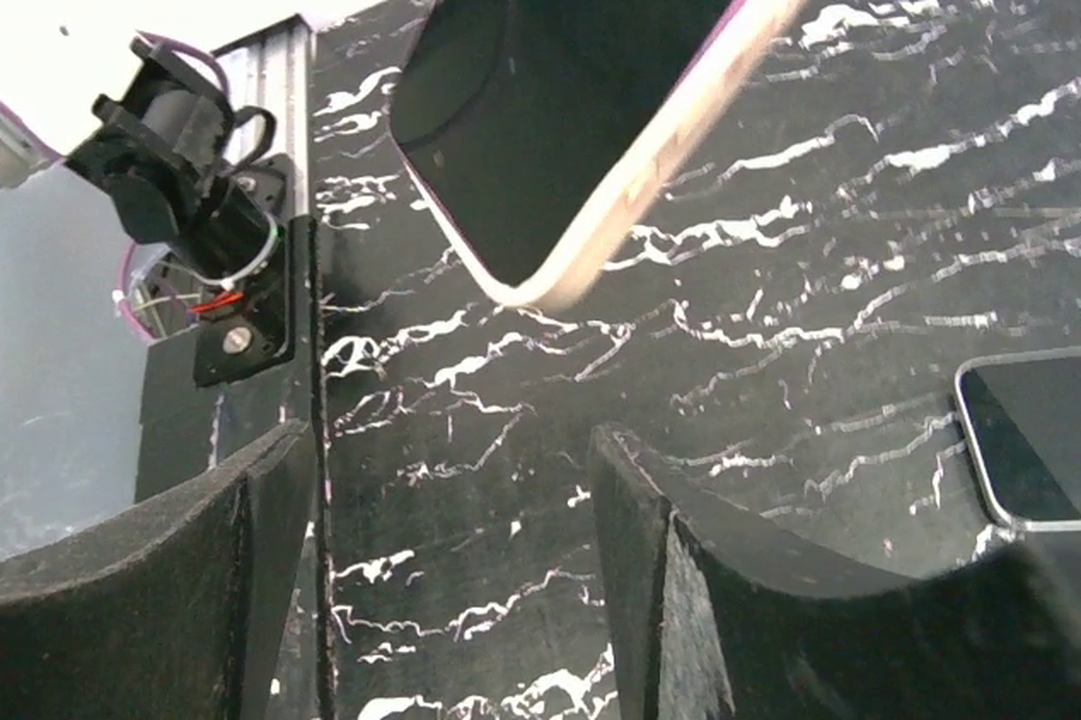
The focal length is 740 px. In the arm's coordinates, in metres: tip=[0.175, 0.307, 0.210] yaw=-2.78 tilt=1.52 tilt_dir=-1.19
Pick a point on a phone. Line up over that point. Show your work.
Phone: at (565, 103)
Spot straight below the gripper: (629, 663)
Gap right in the image ≈ 0.038 m, after correcting for the viewing angle (in raw pixels, the point is left of the landing spot)
Gap up in the image ≈ 0.036 m
Image right, in the arm's axes = (cos(yaw), sin(yaw)) = (cos(-2.78), sin(-2.78)) = (-0.935, -0.354)
Image up, in the arm's axes = (-sin(yaw), cos(yaw)) = (0.354, -0.935)
Move = gap right × image right + gap up × image up = 0.038 × (-0.935, -0.354) + 0.036 × (0.354, -0.935) = (-0.023, -0.047) m
Target = tip + move = (0.175, 0.307) + (-0.023, -0.047) = (0.152, 0.260) m
Length of the move = √((-0.023)² + (-0.047)²) = 0.052 m
Lined up before the move (within 0.02 m)? 0.052 ≥ 0.02, so no
